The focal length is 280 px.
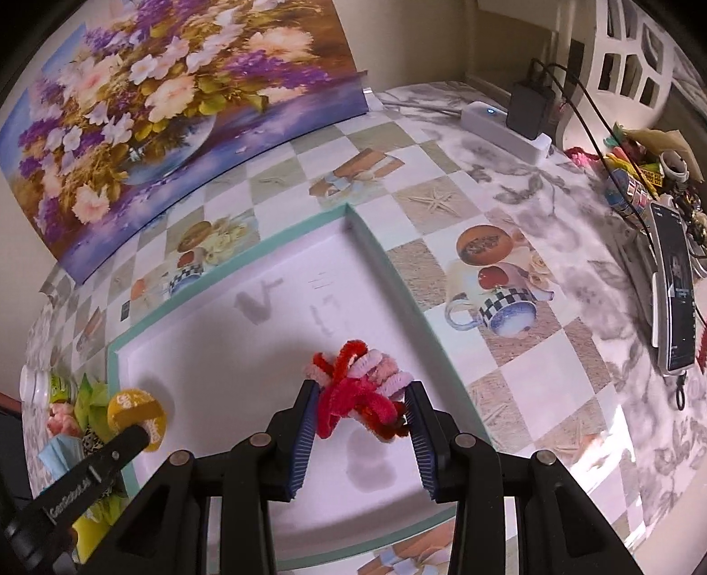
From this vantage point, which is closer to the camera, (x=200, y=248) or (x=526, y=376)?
(x=526, y=376)

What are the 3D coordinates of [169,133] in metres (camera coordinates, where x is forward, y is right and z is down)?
(0.273, -0.249, -0.217)

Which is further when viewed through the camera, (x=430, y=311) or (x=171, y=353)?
(x=171, y=353)

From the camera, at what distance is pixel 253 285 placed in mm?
235

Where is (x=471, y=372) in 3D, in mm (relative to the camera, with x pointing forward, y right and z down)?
(173, 81, 57)

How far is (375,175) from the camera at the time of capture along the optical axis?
10.81 inches

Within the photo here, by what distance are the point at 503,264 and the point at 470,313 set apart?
55mm

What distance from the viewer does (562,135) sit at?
0.253 meters

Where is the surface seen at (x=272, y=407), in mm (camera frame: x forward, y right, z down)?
(183, -60, 86)

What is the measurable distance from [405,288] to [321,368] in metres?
0.084

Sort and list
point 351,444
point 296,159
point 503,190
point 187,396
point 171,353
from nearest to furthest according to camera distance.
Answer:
point 351,444 < point 187,396 < point 171,353 < point 503,190 < point 296,159

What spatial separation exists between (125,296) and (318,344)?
291 millimetres

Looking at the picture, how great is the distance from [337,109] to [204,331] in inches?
12.91

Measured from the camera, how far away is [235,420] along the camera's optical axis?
0.182m

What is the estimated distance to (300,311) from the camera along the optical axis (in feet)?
0.704

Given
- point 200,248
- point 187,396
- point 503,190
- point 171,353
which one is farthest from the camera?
point 200,248

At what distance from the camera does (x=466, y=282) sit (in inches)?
8.03

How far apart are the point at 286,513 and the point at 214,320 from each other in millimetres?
172

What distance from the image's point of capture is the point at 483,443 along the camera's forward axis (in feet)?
0.222

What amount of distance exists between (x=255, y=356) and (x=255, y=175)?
23.3 centimetres

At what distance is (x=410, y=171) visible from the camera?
0.888 feet

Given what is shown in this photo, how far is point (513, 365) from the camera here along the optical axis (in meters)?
0.168
